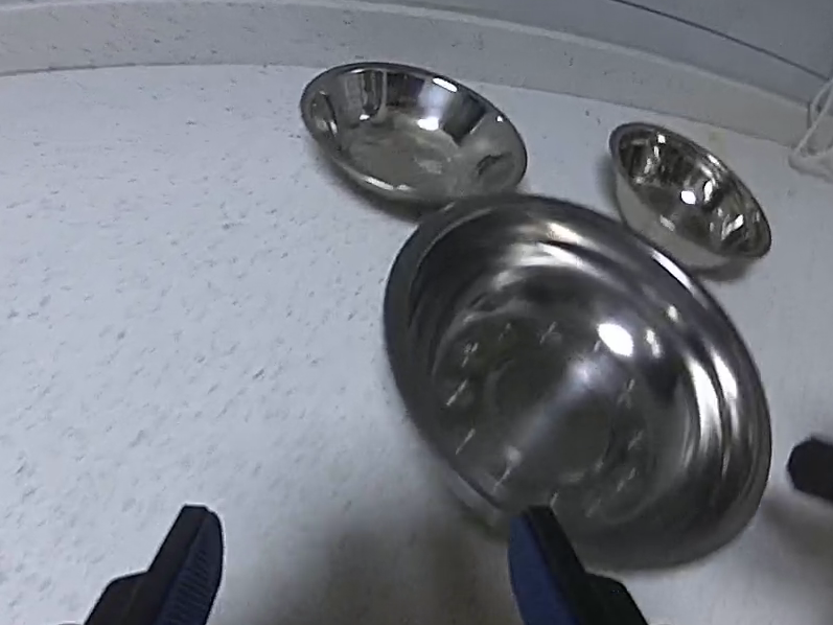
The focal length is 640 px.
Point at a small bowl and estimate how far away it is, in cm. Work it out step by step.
Pixel: (408, 134)
Endpoints: (301, 107), (525, 167)
Apparent size = sqrt((525 - 301)**2 + (167 - 107)**2) = 232 px
True size ~ 12.7 cm
Distance = focal length * true size / apparent size = 640 * 12.7 / 232 = 35.0 cm
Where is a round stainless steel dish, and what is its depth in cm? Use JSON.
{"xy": [571, 374], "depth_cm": 29.8}
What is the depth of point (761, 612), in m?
0.241
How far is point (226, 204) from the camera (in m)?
0.314
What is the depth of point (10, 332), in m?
0.246
